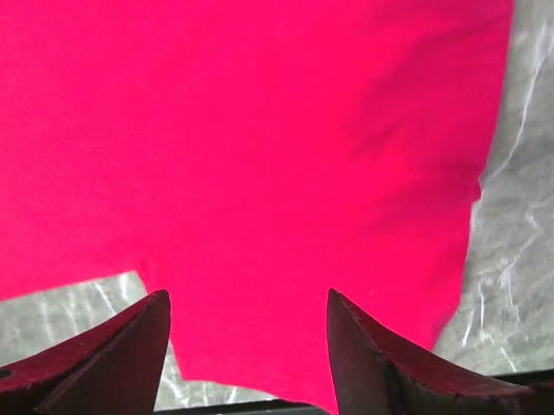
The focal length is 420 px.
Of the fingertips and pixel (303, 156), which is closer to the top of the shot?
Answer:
pixel (303, 156)
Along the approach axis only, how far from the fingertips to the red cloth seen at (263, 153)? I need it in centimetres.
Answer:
10.6 centimetres
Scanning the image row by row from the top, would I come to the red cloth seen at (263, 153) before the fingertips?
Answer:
yes
